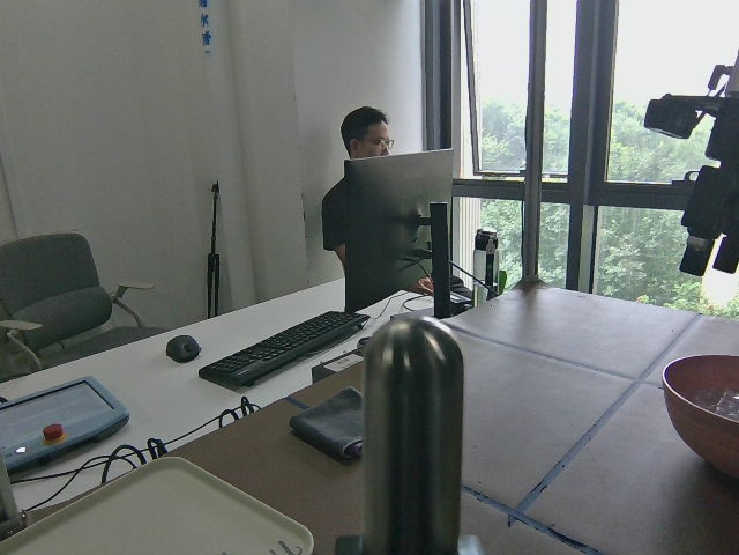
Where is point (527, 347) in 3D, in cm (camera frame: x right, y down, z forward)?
(29.5, 12.5, 100.9)

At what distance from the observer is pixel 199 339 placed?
55.21 inches

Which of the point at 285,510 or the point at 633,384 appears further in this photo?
the point at 633,384

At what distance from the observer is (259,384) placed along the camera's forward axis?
113.4 cm

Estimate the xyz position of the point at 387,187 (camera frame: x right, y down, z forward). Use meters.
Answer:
(0.038, -0.205, 1.191)

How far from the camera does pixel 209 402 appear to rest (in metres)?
1.066

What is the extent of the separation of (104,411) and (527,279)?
1.014 metres

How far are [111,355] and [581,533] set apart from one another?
3.768ft

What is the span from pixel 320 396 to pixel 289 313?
740mm

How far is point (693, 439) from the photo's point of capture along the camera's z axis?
61.1cm

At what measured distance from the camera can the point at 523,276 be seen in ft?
4.575

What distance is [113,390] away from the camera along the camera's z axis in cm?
113.7

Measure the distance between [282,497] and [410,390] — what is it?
57.9 cm

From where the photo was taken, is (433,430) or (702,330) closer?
(433,430)

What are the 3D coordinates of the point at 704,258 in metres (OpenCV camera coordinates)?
(0.306, -0.020, 0.490)

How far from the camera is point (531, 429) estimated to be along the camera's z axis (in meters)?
0.741

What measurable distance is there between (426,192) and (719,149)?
2.899ft

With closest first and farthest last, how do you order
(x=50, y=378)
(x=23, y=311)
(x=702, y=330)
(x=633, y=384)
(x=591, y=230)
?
(x=633, y=384)
(x=702, y=330)
(x=50, y=378)
(x=23, y=311)
(x=591, y=230)

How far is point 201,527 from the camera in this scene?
1.880 ft

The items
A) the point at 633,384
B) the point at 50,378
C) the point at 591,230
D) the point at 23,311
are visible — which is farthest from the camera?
the point at 591,230

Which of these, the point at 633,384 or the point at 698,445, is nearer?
the point at 698,445

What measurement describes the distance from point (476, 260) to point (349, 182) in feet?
1.744

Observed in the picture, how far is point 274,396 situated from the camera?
108.5 cm
